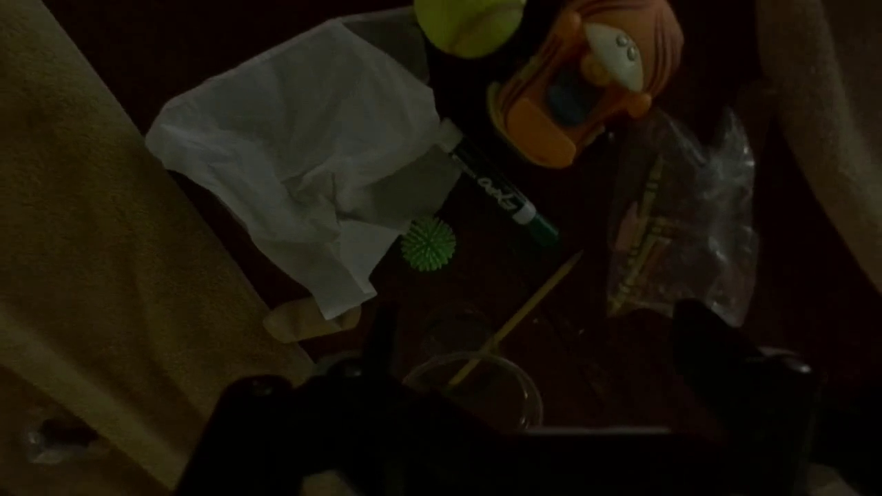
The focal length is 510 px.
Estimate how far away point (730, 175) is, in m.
0.316
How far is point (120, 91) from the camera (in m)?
0.330
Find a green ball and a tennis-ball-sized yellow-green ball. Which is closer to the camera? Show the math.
Green ball: at (430, 240), depth ≈ 34.8 cm
Tennis-ball-sized yellow-green ball: at (466, 26), depth ≈ 28.5 cm
Depths: 28.5 < 34.8
Closer to the camera: tennis-ball-sized yellow-green ball
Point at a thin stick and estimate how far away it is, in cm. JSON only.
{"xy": [570, 262], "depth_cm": 38.8}
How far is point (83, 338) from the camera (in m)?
0.379
